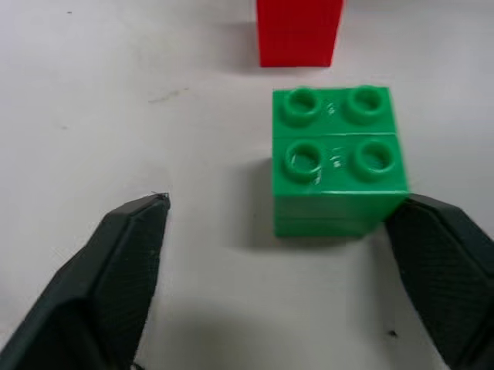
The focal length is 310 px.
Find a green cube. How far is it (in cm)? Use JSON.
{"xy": [340, 179], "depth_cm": 7.4}
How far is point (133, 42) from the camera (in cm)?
14.5
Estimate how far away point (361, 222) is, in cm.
8.6
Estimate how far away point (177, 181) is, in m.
0.11
